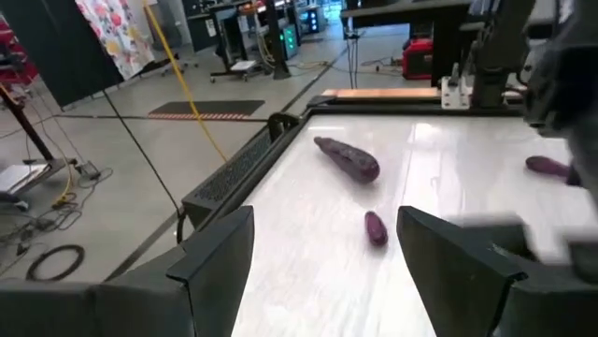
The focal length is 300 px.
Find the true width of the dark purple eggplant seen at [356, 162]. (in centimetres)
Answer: 3.7 centimetres
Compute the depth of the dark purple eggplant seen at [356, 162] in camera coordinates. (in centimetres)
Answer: 45.8 centimetres
